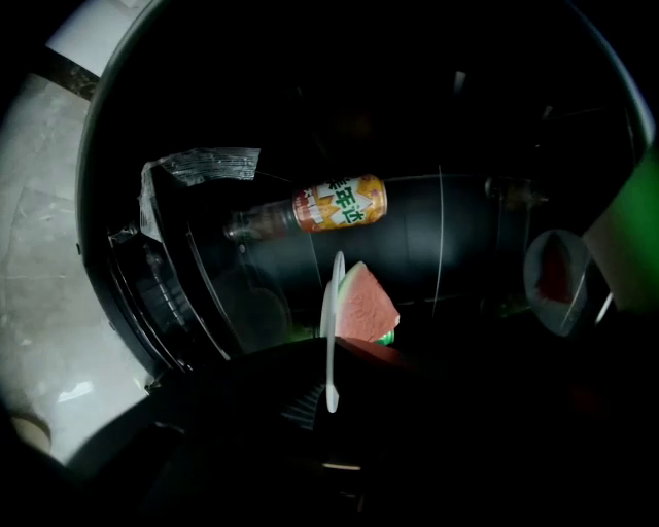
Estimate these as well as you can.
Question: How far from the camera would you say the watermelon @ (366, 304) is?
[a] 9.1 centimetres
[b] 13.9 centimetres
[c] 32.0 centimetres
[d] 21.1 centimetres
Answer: [b]

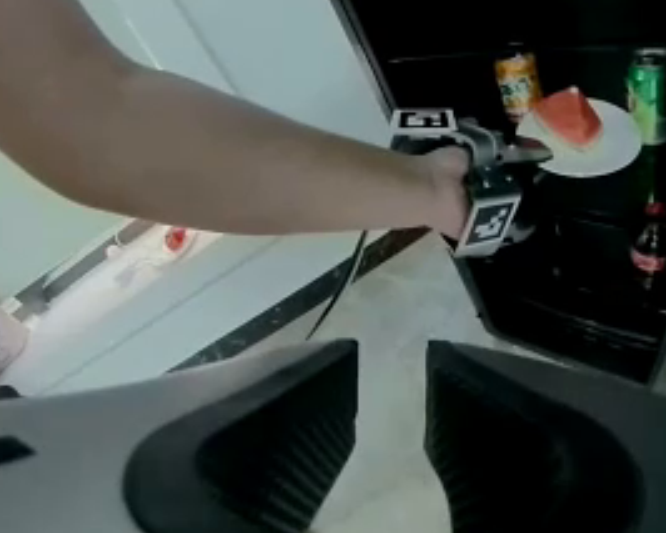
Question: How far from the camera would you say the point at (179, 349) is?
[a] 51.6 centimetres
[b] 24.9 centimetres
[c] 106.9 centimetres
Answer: [c]

